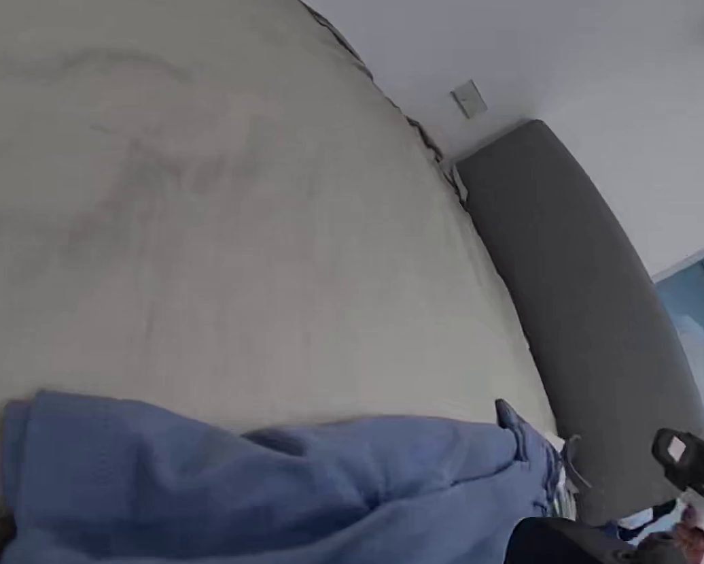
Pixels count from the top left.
Prompt: Is the spot at <64, 321> further back in the scene than the spot at <237, 346>? Write 1 for yes and 0 for no.
Response: 0

Prompt: Guess how far the spot at <605, 220> is from the lens. Measure in centimetres. Leave out the unit.
Response: 118.7

Prompt: distance camera the spot at <587, 60>
Measure in centimetres. Leave out the unit.
Response: 127.0

Prompt: which of the spot at <131, 369> and the spot at <168, 244> does the camera see from farther away
Response: spot at <168, 244>

Prompt: From this vantage point, how far off is the spot at <210, 262> in centimetres? Leave out the unit.
Response: 15.3

